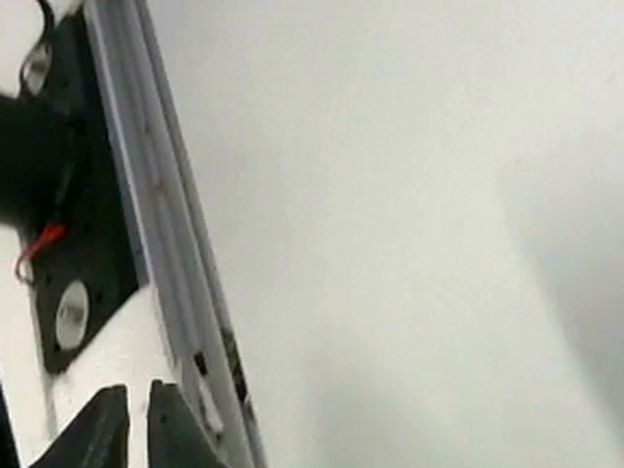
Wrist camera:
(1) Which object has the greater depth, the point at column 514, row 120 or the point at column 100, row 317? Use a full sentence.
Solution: In terms of distance to the camera, between the point at column 514, row 120 and the point at column 100, row 317 the larger belongs to the point at column 100, row 317.
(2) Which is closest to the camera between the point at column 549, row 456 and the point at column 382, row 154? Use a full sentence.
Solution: Between the point at column 382, row 154 and the point at column 549, row 456, the nearer to the camera turns out to be the point at column 549, row 456.
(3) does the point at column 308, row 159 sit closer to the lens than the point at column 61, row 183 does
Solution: yes
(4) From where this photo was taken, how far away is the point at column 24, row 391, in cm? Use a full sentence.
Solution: The distance between the camera and the point at column 24, row 391 comes out to 41.8 cm.
